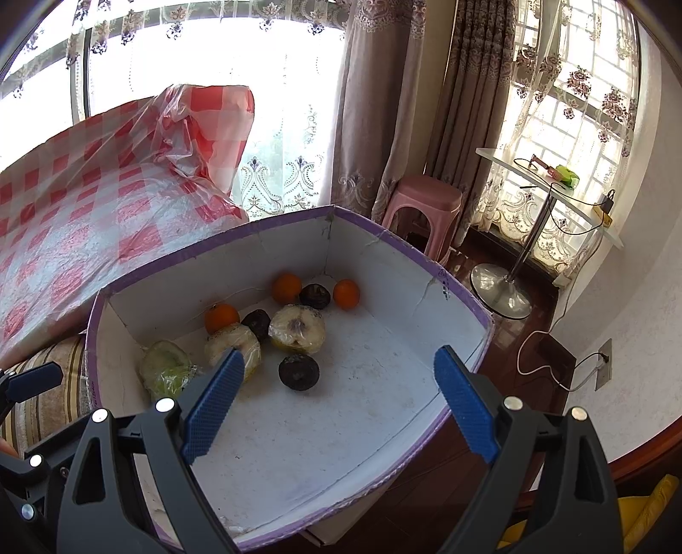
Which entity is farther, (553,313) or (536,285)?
(536,285)

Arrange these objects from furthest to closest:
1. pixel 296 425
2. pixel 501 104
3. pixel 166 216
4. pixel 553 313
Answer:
pixel 553 313
pixel 501 104
pixel 166 216
pixel 296 425

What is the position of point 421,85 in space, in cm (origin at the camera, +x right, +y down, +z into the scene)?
(36.1, -86.1, 88.6)

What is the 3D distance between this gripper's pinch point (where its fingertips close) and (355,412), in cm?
15.4

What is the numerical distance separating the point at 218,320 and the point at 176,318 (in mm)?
56

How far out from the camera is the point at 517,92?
870 millimetres

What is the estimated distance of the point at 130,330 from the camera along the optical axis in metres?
0.220

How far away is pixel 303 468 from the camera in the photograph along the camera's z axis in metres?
0.197

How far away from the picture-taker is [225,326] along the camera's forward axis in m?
0.267

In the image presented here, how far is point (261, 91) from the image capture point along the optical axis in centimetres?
73.1

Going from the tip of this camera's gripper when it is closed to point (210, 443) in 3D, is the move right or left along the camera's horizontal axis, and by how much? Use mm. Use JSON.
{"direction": "left", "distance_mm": 47}

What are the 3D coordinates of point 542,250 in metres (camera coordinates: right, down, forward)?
(1.262, -0.188, 1.276)

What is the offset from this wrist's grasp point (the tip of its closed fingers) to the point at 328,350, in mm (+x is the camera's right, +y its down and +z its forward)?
(-15, 45, 170)

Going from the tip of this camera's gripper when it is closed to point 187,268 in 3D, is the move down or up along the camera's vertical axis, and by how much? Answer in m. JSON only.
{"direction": "up", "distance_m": 0.049}

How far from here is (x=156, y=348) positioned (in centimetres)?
22.1

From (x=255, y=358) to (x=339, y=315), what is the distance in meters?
0.129

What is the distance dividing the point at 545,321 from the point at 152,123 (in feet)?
6.126

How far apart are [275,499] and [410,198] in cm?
106.2

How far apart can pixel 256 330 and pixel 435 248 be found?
0.950 metres

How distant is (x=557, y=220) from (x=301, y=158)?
58.20 inches

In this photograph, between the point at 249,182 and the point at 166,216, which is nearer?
the point at 166,216

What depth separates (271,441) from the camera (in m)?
0.213

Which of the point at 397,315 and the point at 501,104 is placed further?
the point at 501,104

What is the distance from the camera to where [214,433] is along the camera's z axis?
0.076 m

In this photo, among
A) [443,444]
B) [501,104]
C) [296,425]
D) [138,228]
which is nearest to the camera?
[296,425]

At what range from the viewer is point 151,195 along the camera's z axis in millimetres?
320

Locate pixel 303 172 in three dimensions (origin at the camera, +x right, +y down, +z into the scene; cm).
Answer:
(-16.4, -48.4, 109.9)
